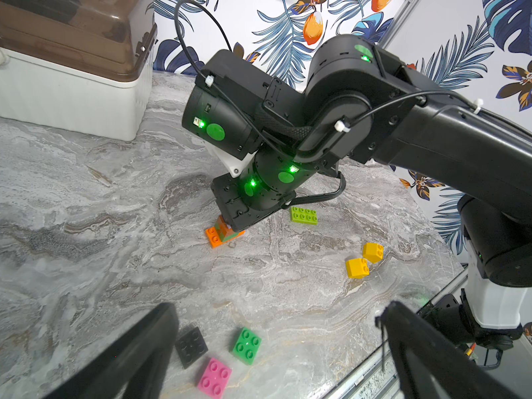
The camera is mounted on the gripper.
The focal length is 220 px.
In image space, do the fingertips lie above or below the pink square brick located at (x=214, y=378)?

Above.

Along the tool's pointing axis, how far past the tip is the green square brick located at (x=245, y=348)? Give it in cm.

Roughly 12.2 cm.

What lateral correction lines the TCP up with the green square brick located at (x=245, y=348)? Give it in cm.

5.0 cm left.

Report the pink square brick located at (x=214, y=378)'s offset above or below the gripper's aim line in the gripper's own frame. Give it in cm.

24.0 cm down.

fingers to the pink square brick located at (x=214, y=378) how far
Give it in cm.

Roughly 26.9 cm.

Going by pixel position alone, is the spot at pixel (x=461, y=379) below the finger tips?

Yes.

